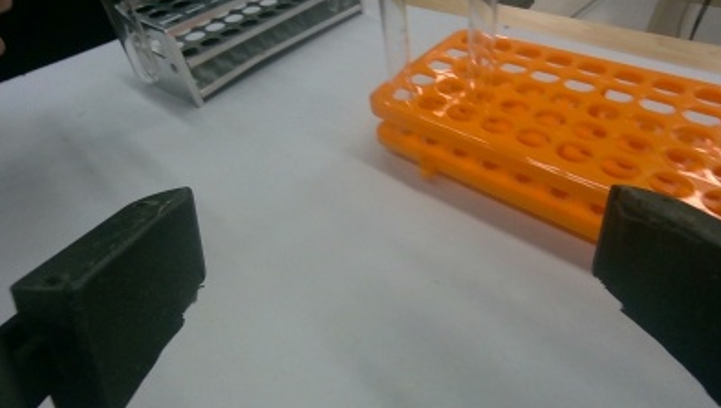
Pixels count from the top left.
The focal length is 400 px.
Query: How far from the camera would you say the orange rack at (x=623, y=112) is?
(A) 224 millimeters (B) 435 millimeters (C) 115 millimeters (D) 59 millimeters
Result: (A)
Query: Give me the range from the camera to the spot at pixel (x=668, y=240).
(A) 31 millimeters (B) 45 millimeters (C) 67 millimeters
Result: (C)
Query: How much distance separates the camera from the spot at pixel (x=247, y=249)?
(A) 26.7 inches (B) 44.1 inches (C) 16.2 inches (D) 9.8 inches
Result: (D)
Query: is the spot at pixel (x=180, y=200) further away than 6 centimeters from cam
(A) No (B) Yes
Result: (B)
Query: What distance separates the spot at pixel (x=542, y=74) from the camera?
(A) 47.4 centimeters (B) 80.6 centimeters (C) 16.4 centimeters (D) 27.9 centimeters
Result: (D)
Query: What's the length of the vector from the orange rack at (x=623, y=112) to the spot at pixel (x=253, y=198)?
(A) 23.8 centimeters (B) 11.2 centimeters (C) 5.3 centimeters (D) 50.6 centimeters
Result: (A)
